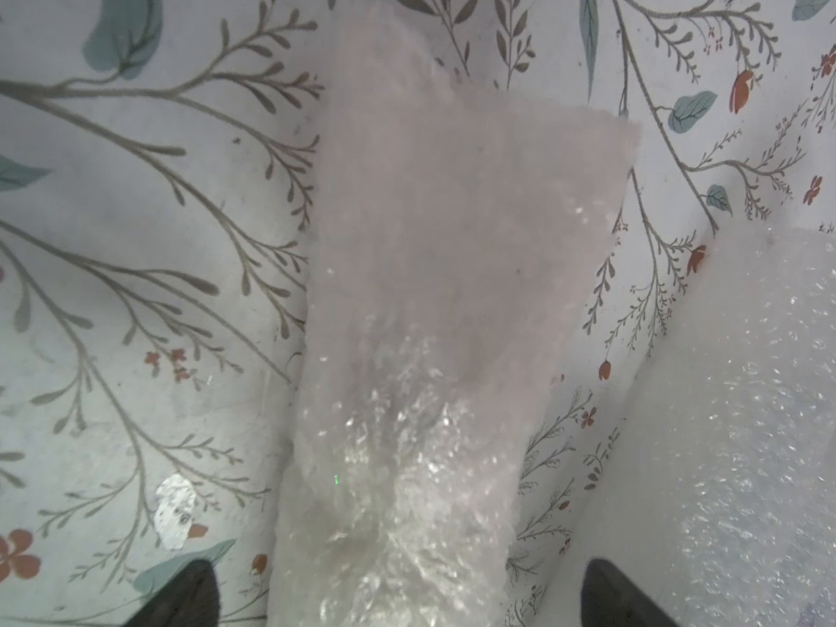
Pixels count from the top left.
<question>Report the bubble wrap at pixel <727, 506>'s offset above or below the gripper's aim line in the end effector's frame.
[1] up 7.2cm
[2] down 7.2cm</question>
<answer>[2]</answer>
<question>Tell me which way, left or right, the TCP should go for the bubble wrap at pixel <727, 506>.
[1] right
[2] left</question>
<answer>[1]</answer>
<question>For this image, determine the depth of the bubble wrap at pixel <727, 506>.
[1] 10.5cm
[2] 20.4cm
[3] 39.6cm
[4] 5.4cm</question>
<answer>[2]</answer>
